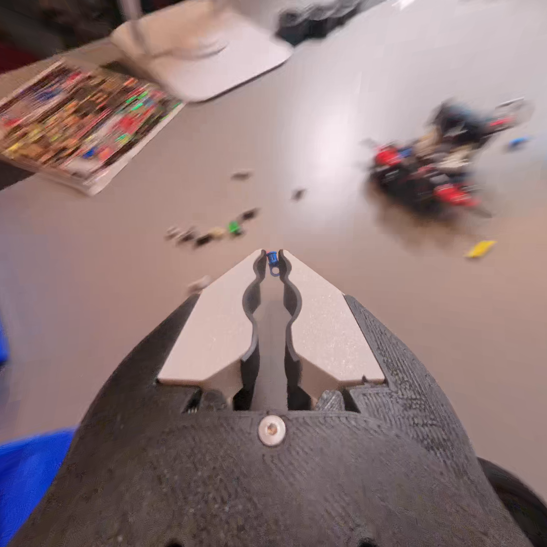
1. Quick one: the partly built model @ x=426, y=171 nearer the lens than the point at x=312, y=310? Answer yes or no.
No
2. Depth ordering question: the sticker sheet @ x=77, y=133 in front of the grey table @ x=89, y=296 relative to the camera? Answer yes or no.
No
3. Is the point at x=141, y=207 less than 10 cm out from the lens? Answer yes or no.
No
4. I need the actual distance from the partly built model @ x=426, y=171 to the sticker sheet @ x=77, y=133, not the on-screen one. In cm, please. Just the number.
36.5
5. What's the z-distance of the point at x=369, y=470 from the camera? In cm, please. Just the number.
4.5
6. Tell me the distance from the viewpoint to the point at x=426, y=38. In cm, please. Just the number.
33.9
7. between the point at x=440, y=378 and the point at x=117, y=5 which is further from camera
point at x=117, y=5
